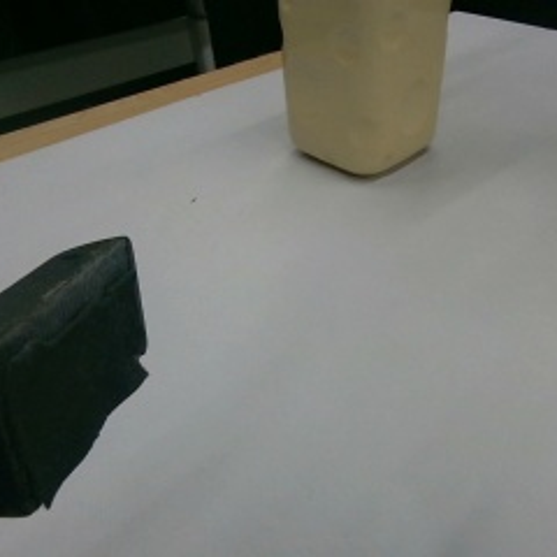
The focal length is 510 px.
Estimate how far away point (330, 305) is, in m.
0.240
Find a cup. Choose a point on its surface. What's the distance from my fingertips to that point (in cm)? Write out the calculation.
Where the fingertips would meet: at (388, 287), depth ≈ 11.2 cm
Cup: at (365, 82), depth ≈ 28.1 cm
Forward = object depth - fingertip depth = 28.1 - 11.2 = 16.9 cm
Right of the fingertips ≈ 0.2 cm
Down from the fingertips ≈ -11.2 cm
Total distance = sqrt(forward^2 + right^2 + down^2) = sqrt(16.9^2 + 0.2^2 + (-11.2)^2) = 20.3 cm
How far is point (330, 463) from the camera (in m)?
0.178
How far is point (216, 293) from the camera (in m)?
0.246
